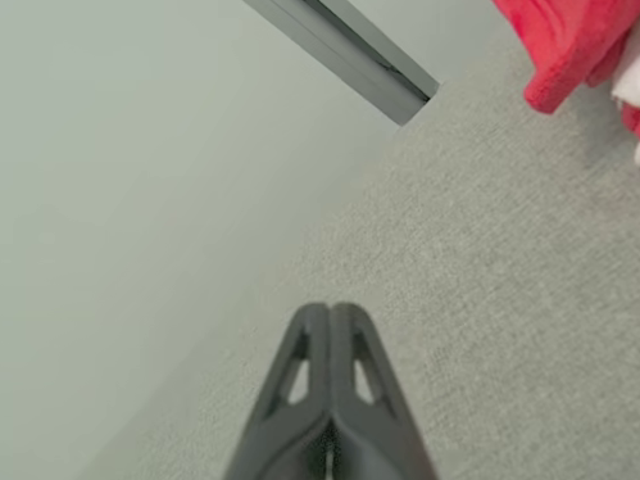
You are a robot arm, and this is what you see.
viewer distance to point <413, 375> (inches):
9.3
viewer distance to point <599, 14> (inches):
7.2
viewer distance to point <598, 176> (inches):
8.5
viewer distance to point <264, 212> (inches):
30.7
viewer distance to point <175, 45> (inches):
26.4
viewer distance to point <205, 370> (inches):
17.3
